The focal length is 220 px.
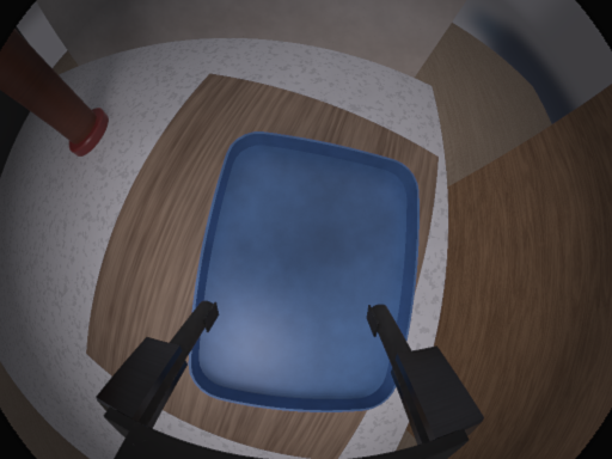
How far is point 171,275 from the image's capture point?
0.682ft

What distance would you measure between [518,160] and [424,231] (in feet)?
1.532

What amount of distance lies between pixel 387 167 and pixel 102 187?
394 mm

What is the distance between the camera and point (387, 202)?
0.822ft

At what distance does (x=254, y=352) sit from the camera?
0.659 feet

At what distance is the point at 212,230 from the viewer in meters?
0.208

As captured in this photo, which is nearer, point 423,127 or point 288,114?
point 288,114

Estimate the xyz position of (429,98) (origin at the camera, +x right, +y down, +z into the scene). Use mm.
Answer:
(228, -242, 312)

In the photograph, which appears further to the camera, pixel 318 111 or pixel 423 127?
pixel 423 127

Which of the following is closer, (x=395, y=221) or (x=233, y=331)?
(x=233, y=331)

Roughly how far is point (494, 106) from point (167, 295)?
2.913 m

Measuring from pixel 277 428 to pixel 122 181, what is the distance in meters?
0.373

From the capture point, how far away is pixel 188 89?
258 millimetres

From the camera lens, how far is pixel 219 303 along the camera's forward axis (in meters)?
0.207

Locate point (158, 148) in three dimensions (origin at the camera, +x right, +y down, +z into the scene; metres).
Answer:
(-0.196, -0.107, 0.233)

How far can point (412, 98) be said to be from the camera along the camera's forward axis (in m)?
0.304

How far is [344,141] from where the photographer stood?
0.264 meters
